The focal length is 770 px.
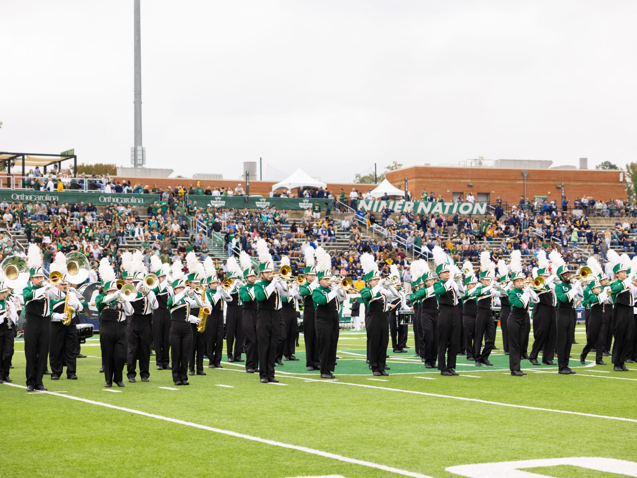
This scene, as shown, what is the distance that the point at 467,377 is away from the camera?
495 inches

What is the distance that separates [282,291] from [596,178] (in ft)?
143

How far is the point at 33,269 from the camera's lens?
38.9 ft

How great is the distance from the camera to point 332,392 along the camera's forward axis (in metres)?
10.7

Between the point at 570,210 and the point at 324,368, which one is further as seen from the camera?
the point at 570,210

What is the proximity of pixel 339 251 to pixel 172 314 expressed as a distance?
64.7ft

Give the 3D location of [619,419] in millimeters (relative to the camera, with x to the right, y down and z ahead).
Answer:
(3275, 1967, 8440)

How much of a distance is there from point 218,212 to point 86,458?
27.3 m

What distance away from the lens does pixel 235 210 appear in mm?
34114

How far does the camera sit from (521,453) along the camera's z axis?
6.64 m

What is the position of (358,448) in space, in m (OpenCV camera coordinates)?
(0.36, 1.87, 6.89)

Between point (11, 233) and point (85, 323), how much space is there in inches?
286

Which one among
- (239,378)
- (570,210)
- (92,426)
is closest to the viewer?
(92,426)

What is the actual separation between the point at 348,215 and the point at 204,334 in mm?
23951

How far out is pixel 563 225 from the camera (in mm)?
37380

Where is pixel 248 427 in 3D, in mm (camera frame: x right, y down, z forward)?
(-720, 1928, 7931)

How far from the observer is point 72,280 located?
43.6 feet

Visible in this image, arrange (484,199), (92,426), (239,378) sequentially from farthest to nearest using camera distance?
(484,199)
(239,378)
(92,426)

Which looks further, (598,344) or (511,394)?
(598,344)

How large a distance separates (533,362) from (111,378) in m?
7.90

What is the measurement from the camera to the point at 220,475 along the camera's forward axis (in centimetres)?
597

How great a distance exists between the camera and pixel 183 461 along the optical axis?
6438 mm

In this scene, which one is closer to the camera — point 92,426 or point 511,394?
point 92,426
